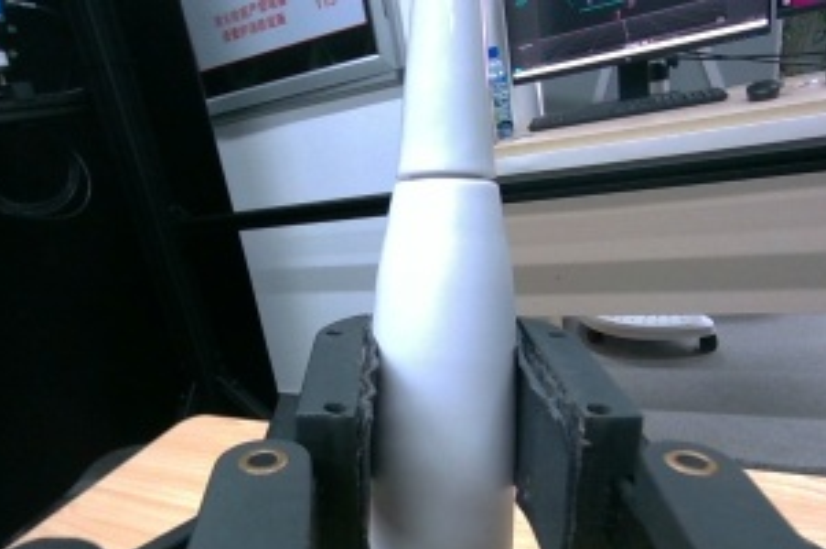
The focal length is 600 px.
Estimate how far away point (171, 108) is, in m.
1.502
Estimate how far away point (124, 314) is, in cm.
155.1
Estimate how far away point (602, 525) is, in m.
0.076
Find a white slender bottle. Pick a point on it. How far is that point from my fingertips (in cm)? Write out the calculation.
Where the fingertips would meet: at (435, 363), depth ≈ 11.2 cm
White slender bottle: at (443, 308), depth ≈ 9.3 cm
Forward = object depth − fingertip depth = 9.3 − 11.2 = -1.9 cm
Right of the fingertips ≈ 0.0 cm
Down from the fingertips ≈ -1.0 cm
Distance = √(forward² + right² + down²) = √((-1.9)² + 0.0² + (-1.0)²) = 2.1 cm
